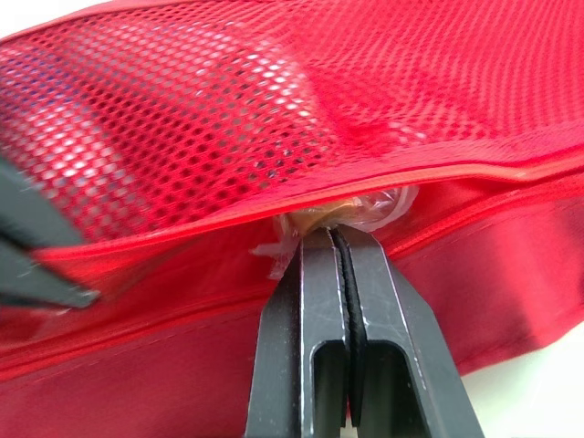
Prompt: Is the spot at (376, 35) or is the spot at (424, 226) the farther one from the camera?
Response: It's the spot at (376, 35).

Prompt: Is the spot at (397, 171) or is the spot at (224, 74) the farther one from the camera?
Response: It's the spot at (224, 74).

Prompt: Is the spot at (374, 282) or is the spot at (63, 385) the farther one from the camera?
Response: It's the spot at (63, 385).

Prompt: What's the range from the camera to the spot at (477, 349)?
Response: The spot at (477, 349) sits about 3.7 inches away.

